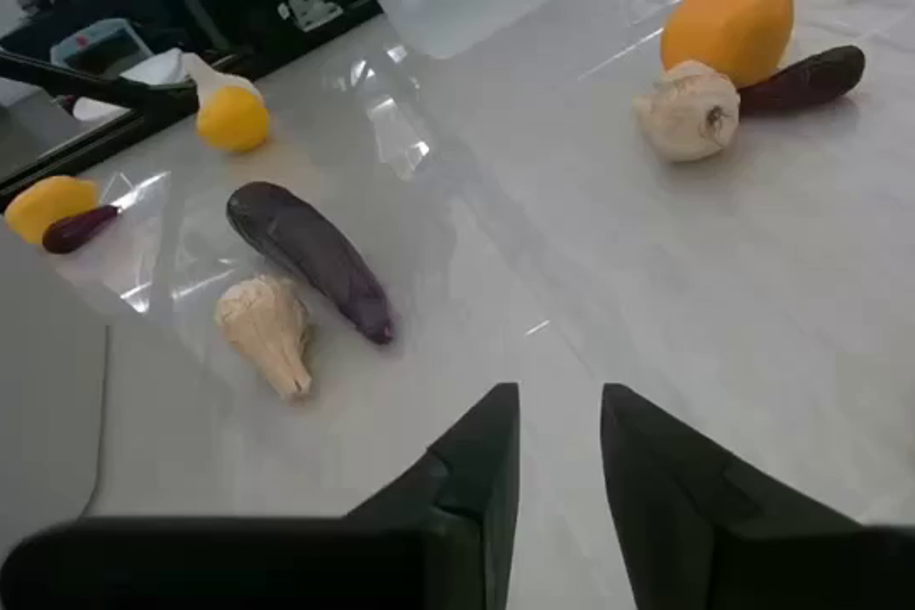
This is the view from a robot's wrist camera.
Query: Which way should the wrist shift in the image, left or right, to go from hovering above the garlic bulb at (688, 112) to hovering above the dark purple eggplant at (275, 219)?
Result: left
Query: Is the garlic bulb's pixel column index in the image lower than the dark purple eggplant's?
Result: no
